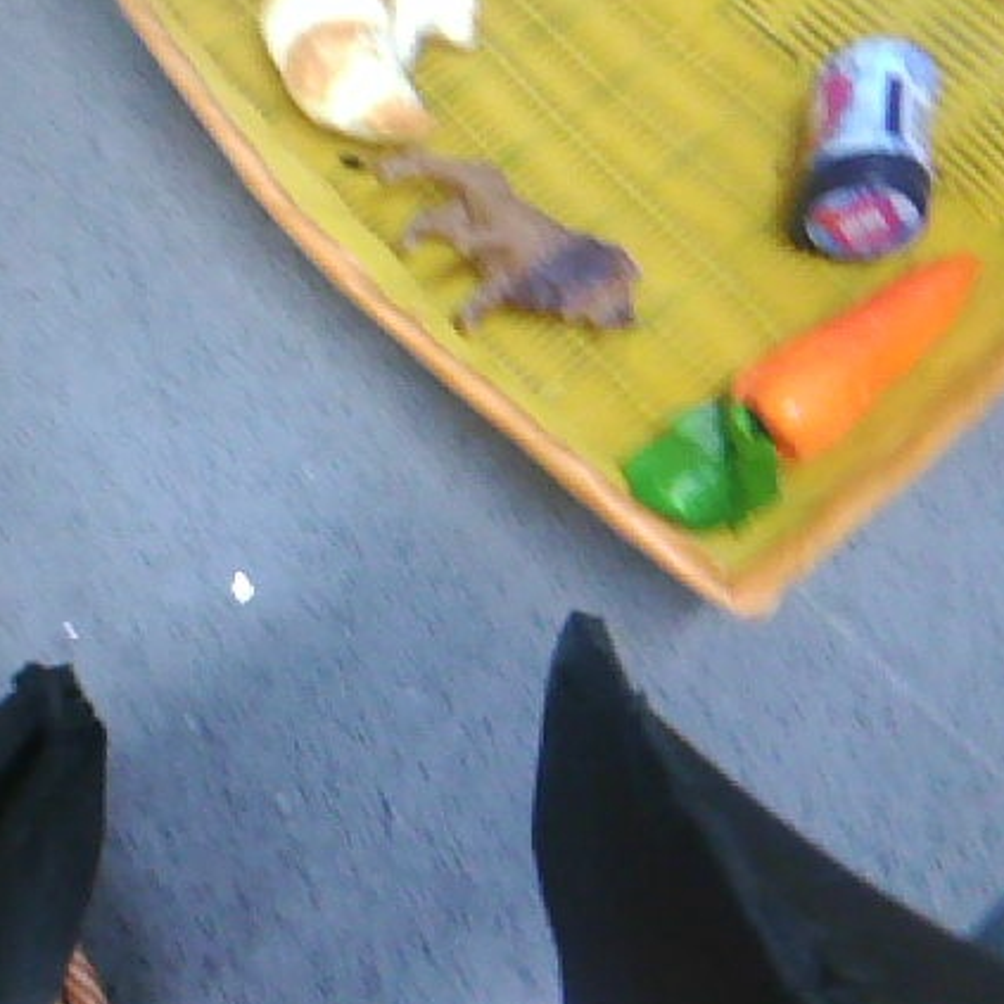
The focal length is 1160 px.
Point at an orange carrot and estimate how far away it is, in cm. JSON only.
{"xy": [810, 390], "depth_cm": 39.9}
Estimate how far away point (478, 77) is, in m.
0.51
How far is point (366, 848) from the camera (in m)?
0.38
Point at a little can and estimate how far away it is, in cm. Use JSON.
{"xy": [865, 202], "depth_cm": 43.4}
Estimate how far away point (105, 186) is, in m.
0.49
